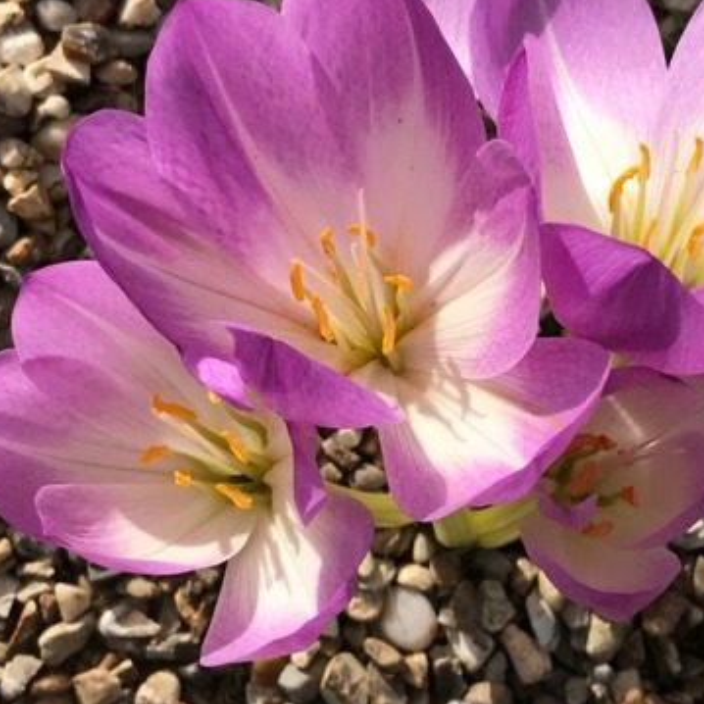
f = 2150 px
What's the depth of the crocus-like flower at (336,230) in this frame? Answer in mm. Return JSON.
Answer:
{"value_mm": 417}
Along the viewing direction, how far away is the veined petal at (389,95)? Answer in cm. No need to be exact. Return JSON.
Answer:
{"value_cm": 40}
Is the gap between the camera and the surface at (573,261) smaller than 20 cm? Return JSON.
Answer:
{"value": false}
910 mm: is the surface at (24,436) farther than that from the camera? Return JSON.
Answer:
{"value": false}
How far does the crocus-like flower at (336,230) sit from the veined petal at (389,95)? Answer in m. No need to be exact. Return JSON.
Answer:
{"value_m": 0.03}
